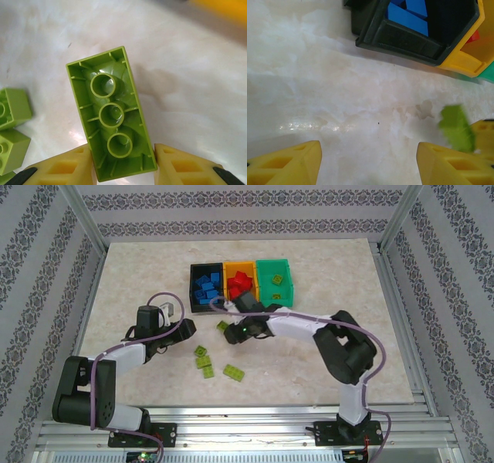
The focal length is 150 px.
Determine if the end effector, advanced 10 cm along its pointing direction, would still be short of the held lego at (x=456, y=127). no
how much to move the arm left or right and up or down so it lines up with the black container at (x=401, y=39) right 3.0 cm / up 5.6 cm
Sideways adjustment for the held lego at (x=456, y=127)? right 9.3 cm
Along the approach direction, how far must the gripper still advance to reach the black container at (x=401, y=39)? 8.0 cm
